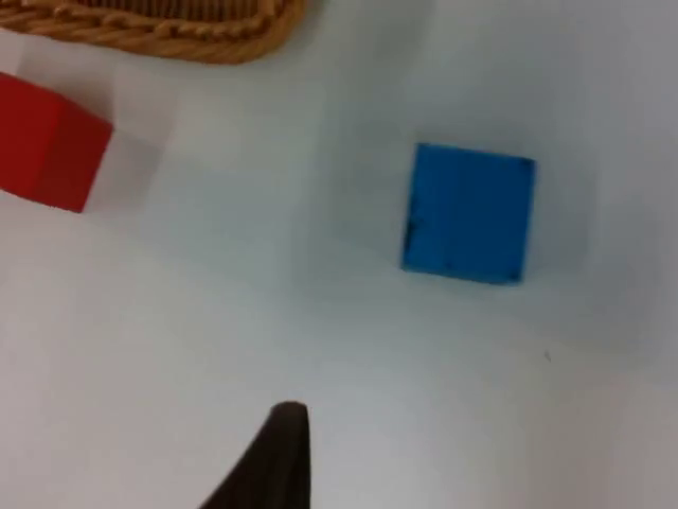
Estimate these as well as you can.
If the red cube at (48, 141) is tapped gently on its right side as the camera sees it, so it shifts a bit, are the blue cube at (468, 212) and the red cube at (48, 141) closer together or further apart afterwards? further apart
If the picture were reflected across its vertical centre line, is the blue cube at (468, 212) then to the left or right of the red cube at (48, 141)? left
